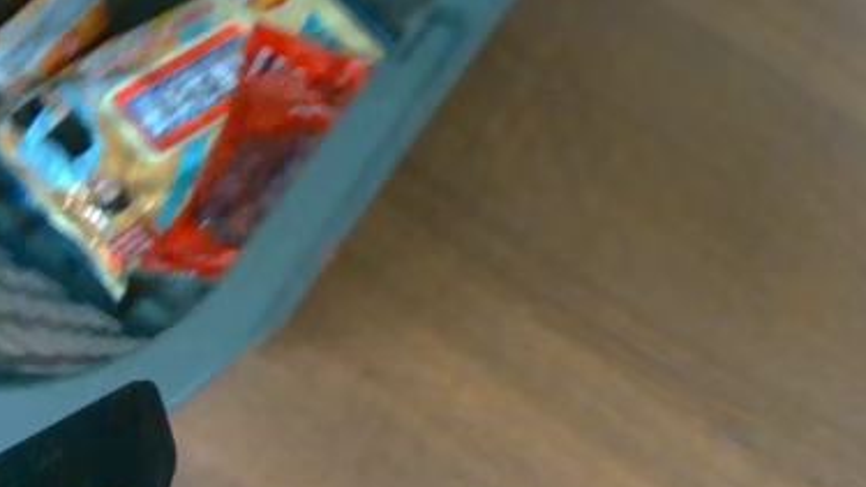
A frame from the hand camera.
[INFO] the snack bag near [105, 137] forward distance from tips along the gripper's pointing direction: 30 cm
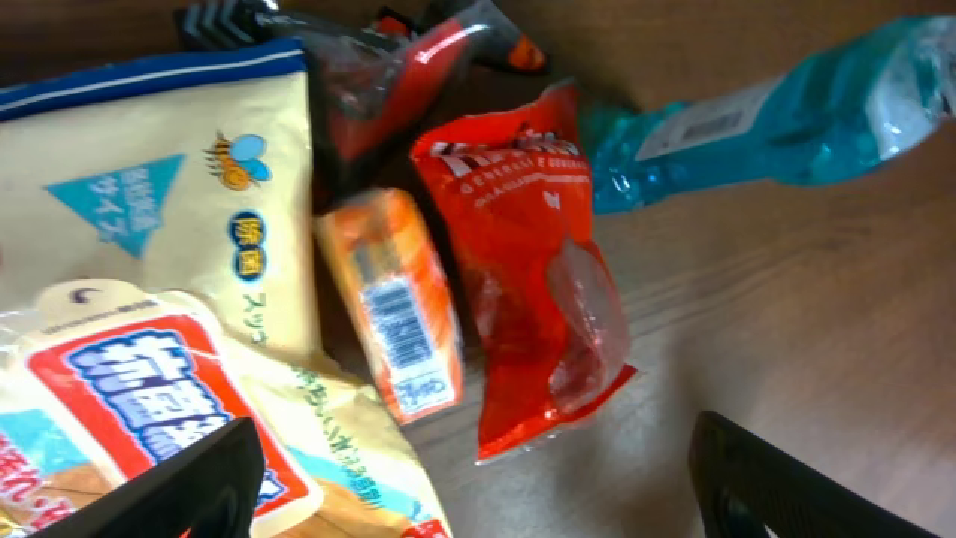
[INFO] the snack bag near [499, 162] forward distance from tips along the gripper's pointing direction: 11 cm
